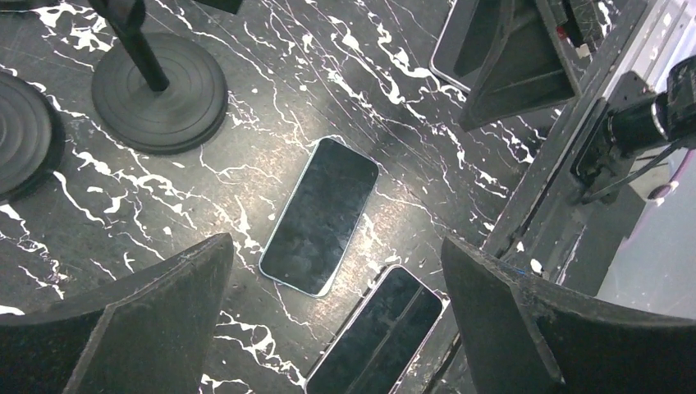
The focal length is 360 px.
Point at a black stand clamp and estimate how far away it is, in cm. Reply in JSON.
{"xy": [157, 82], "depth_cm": 29.4}
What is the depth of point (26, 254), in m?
0.278
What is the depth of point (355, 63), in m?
0.386
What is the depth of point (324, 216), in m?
0.342
